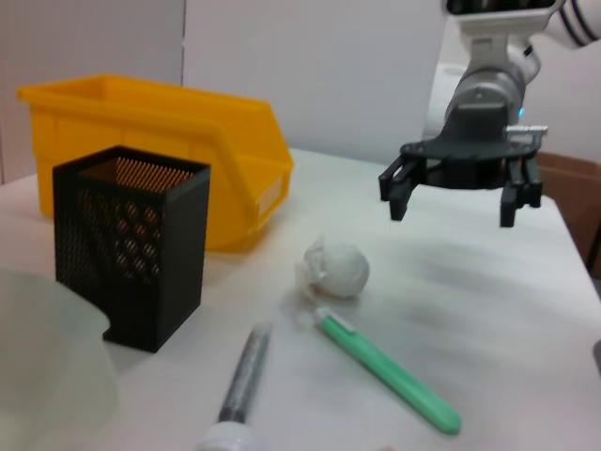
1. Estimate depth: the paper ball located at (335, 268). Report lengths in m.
Around 0.443 m
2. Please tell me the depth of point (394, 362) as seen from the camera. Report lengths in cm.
Around 37.2 cm
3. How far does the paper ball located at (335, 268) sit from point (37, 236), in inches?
Around 10.5 in
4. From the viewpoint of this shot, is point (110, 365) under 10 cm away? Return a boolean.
False
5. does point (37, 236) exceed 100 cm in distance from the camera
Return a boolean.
False
